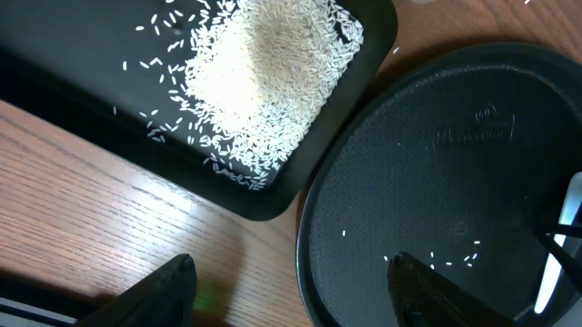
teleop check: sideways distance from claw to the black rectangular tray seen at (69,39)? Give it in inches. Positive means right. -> -6.2
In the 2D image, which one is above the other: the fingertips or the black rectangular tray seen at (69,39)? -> the black rectangular tray seen at (69,39)
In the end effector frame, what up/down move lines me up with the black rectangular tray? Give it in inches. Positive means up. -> 2.4
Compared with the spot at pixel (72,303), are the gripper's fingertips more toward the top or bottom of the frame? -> top
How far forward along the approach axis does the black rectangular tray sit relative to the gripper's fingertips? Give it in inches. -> 6.0
